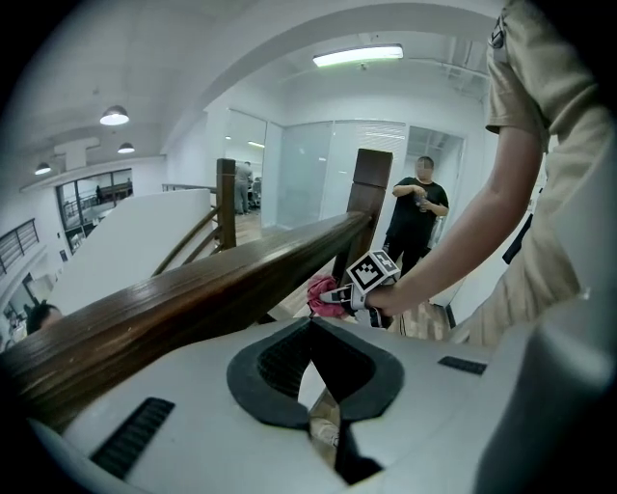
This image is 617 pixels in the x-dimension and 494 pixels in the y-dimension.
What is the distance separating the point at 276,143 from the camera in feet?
9.48

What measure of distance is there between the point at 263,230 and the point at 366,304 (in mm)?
3328

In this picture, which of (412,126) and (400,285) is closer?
(400,285)

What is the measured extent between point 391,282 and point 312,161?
3125mm

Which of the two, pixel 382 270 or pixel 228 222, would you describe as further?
pixel 228 222

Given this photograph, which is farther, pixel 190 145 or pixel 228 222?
pixel 190 145

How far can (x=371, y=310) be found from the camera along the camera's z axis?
28.1cm

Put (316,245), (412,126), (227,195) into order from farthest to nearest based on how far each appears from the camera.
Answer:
(412,126) → (227,195) → (316,245)

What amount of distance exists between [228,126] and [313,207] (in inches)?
89.42

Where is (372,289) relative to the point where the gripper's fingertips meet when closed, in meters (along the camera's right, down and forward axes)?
(0.115, 0.035, 0.165)

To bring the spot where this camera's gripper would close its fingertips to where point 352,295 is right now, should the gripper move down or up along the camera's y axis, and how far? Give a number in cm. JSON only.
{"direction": "down", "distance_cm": 5.1}

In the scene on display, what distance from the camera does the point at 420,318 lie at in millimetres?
1558

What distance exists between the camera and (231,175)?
1.33m

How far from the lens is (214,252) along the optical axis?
1540 mm

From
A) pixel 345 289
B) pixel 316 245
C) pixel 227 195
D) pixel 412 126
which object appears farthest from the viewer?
pixel 412 126

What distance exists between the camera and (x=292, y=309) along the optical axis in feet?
4.77

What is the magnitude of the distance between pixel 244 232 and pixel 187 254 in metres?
1.84

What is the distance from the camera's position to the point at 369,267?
278 mm

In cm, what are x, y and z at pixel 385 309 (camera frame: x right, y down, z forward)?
(15.4, 13.2, 27.2)

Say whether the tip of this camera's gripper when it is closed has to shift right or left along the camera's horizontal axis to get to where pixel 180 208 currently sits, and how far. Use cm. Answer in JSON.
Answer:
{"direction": "left", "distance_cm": 125.4}

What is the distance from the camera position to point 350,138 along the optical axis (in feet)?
7.58

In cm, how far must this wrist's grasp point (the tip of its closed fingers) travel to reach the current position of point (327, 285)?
27.9

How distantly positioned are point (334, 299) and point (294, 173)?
10.820 ft

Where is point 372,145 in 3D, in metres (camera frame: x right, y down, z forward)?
(1.090, -1.795, 2.183)

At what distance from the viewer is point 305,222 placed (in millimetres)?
3329

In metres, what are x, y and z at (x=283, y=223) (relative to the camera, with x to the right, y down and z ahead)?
(-0.695, -0.576, 3.647)

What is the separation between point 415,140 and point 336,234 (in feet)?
9.88
